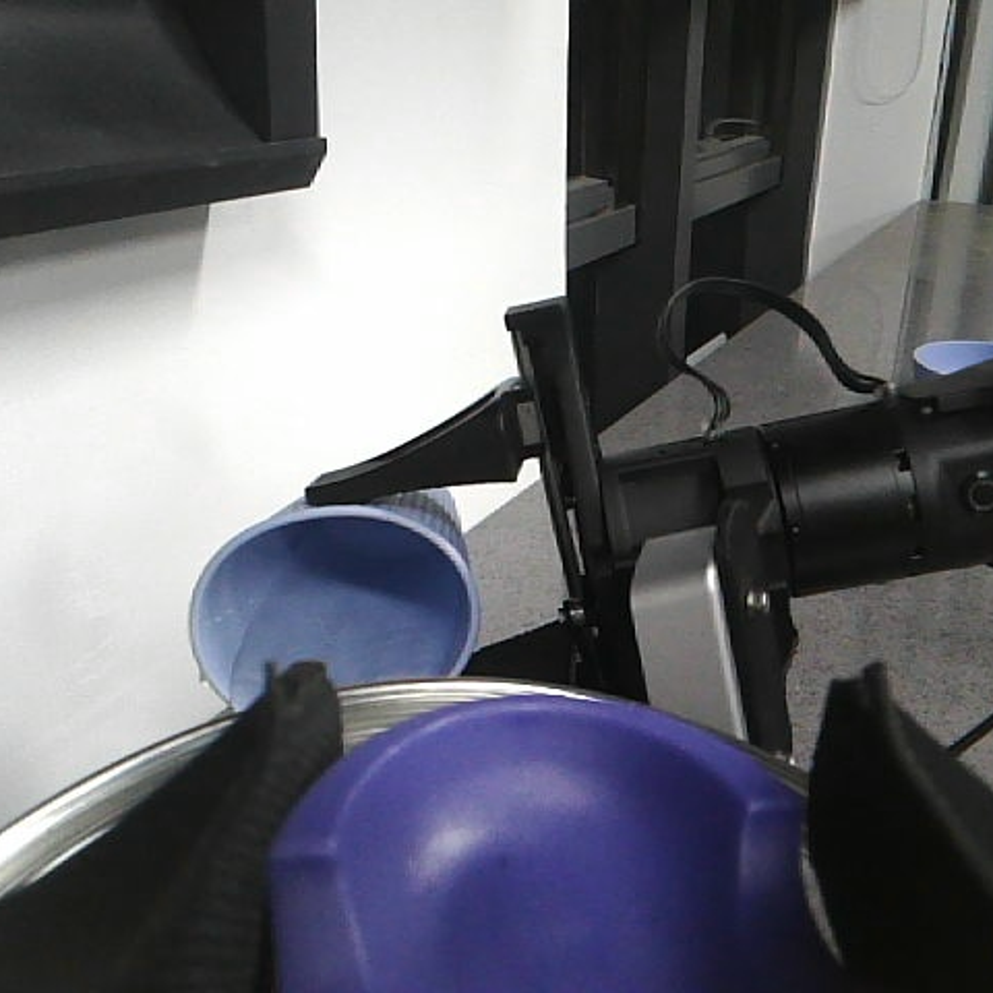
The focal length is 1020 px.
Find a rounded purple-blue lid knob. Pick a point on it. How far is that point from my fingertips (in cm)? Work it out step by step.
Where the fingertips would meet: pixel (582, 744), depth ≈ 11.6 cm
Rounded purple-blue lid knob: pixel (543, 847), depth ≈ 11.0 cm
Ahead = object depth − fingertip depth = 11.0 − 11.6 = -0.6 cm
Right of the fingertips ≈ -0.4 cm
Down from the fingertips ≈ 0.9 cm
Straight-line distance = √(ahead² + right² + down²) = √((-0.6)² + (-0.4)² + 0.9²) = 1.2 cm
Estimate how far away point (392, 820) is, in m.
0.105
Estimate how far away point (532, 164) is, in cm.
80.1
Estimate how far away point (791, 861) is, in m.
0.106
